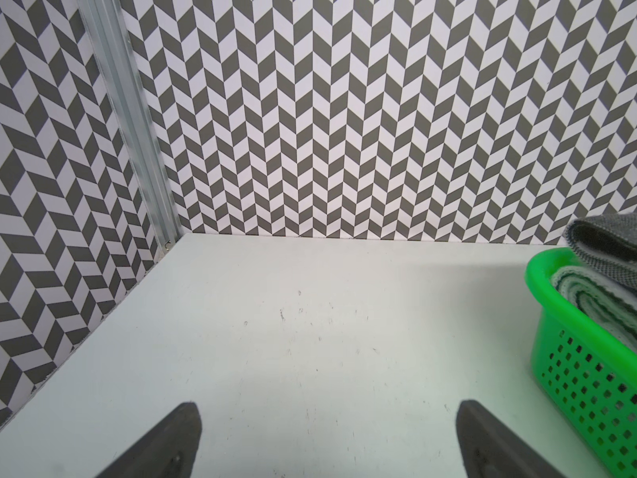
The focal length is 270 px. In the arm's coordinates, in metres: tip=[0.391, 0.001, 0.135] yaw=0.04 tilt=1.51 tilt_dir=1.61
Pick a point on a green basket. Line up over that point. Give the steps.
Green basket: pixel (612, 394)
Going straight down, the gripper lands: below the picture
Offset right in the picture ≈ 0.209 m
Offset up in the picture ≈ 0.051 m
Picture right, in the arm's axes = (cos(yaw), sin(yaw)) = (cos(0.04), sin(0.04)) = (0.999, 0.040)
Picture up, in the arm's axes = (-sin(yaw), cos(yaw)) = (-0.040, 0.999)
Move = offset right × picture right + offset up × picture up = 0.209 × (0.999, 0.040) + 0.051 × (-0.040, 0.999) = (0.207, 0.059) m
Goal = tip + move = (0.391, 0.001) + (0.207, 0.059) = (0.598, 0.060) m
Length of the move = √(0.207² + 0.059²) = 0.215 m
Already lined up (within 0.02 m)? 0.215 ≥ 0.02, so no
